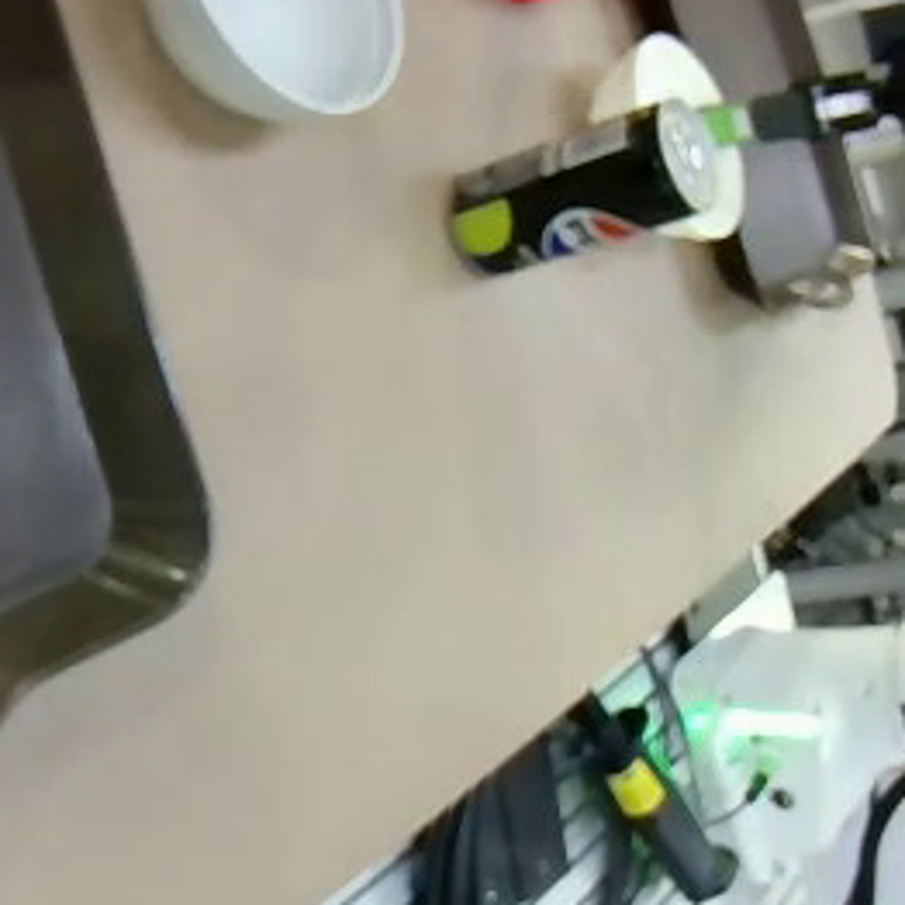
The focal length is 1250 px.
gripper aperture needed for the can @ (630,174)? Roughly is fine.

About 47 mm, judging by the image.

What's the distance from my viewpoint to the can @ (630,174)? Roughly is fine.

That's 483 mm.

